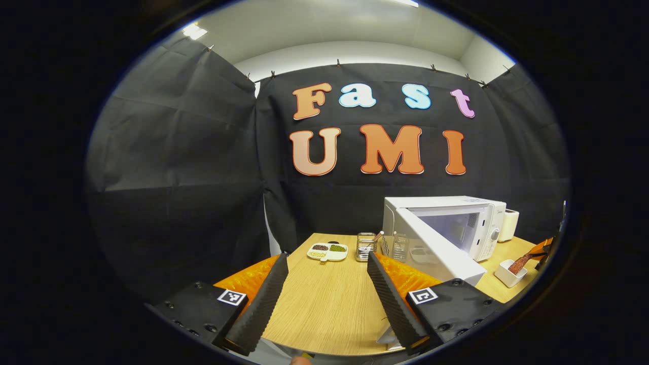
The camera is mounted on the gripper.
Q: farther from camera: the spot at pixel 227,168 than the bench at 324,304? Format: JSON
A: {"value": true}
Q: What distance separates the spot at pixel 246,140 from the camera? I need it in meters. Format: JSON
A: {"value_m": 0.942}
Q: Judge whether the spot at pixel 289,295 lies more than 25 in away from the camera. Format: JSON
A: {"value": false}
